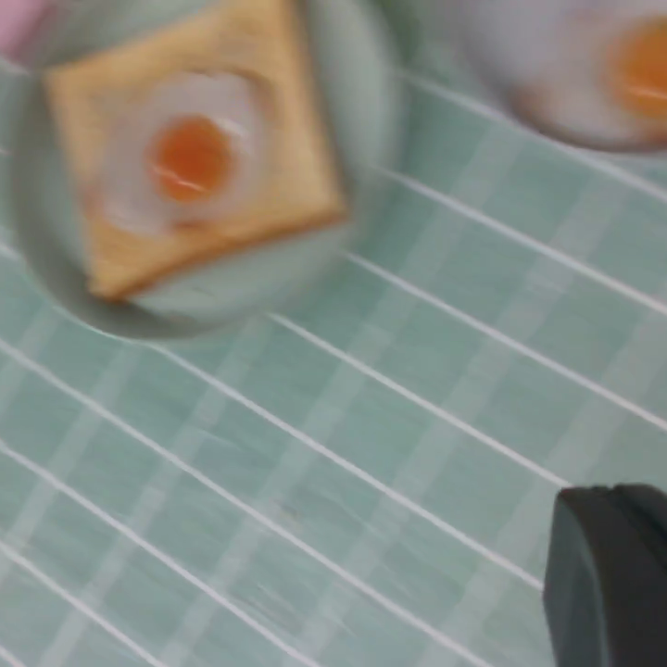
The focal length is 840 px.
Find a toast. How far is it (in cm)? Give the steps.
Position in the image: (243, 38)
Edges: (72, 174), (321, 113)
Span in pixels = sqrt((321 - 72)^2 + (174 - 113)^2) = 256 px
Physical span ≈ 11.9 cm
Distance from the camera = focal length * physical span / span in pixels = 840 * 11.9 / 256 = 39.0 cm
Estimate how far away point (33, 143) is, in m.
0.412
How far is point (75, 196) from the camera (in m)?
0.404
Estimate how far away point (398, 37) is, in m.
0.371
